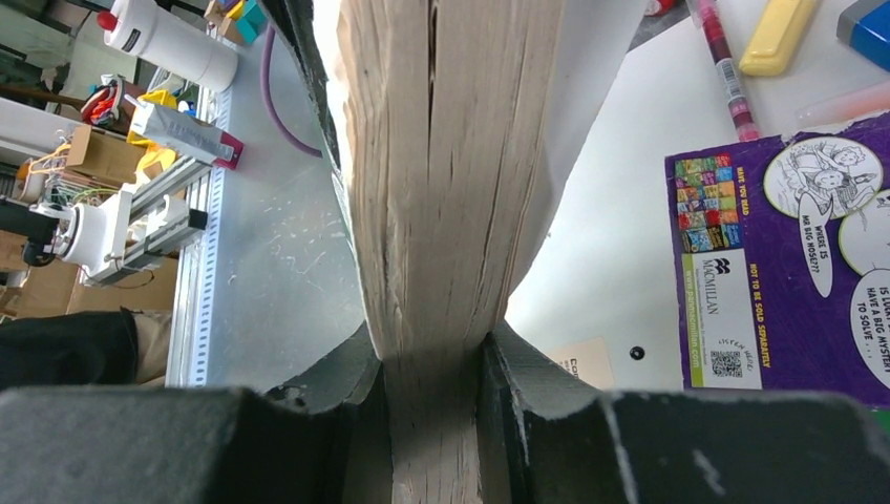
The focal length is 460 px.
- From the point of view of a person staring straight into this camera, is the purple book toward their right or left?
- left
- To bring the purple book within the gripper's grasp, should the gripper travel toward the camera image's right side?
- yes
